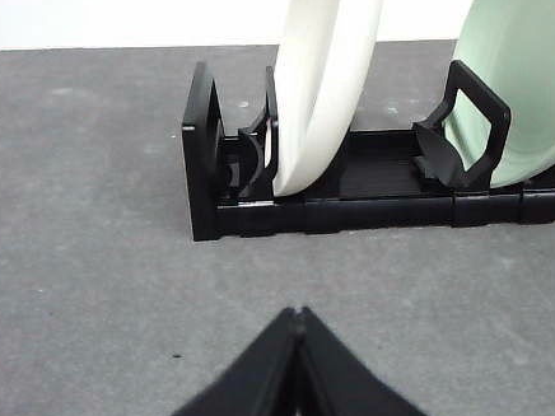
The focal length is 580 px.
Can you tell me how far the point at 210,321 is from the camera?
306mm

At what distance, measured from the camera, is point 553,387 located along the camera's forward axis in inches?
10.32

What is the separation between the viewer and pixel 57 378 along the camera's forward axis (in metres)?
0.276

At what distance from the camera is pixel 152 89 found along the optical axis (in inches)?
23.72

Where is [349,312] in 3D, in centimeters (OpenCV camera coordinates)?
(3.9, 5.6, 30.8)

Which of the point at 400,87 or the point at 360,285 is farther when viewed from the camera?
the point at 400,87

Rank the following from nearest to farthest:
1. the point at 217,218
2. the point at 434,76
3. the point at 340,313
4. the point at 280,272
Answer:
1. the point at 340,313
2. the point at 280,272
3. the point at 217,218
4. the point at 434,76

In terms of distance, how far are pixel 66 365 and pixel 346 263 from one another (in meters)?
0.161

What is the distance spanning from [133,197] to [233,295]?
13.5cm

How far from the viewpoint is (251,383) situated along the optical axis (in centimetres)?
9.4

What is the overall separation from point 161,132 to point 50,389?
282mm

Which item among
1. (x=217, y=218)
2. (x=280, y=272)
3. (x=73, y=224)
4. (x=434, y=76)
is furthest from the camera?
(x=434, y=76)

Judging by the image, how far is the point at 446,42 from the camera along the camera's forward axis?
2.362 feet

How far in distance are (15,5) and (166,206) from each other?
1.483 feet

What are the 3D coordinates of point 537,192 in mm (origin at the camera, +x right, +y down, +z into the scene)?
(167, -10, 366)

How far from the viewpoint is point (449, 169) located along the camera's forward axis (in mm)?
398

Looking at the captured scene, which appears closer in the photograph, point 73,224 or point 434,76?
point 73,224

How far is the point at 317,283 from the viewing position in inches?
12.99

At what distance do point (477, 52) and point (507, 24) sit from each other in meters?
0.028

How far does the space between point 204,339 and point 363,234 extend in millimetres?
130

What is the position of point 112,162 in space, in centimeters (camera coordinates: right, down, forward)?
(-13.1, -3.6, 46.5)

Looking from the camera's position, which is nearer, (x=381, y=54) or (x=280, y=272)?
(x=280, y=272)

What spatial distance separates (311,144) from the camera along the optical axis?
1.008 feet
